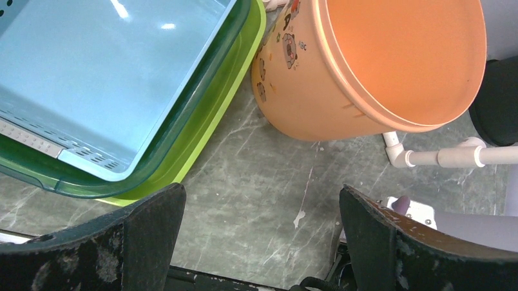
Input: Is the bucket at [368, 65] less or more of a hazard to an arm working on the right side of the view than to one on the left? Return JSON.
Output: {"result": "more"}
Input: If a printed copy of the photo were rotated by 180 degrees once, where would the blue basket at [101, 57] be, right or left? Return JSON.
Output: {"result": "right"}
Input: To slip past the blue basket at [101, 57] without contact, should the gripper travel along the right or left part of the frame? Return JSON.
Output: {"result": "right"}
